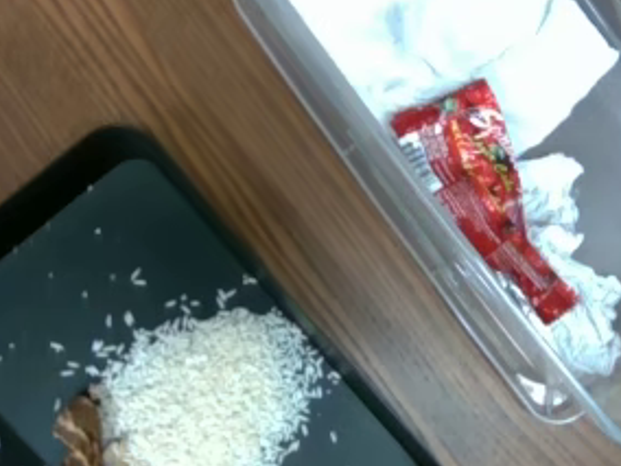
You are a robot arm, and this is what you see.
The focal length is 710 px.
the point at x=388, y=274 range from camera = 406 millimetres
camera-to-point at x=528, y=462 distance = 400 millimetres
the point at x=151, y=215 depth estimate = 403 millimetres
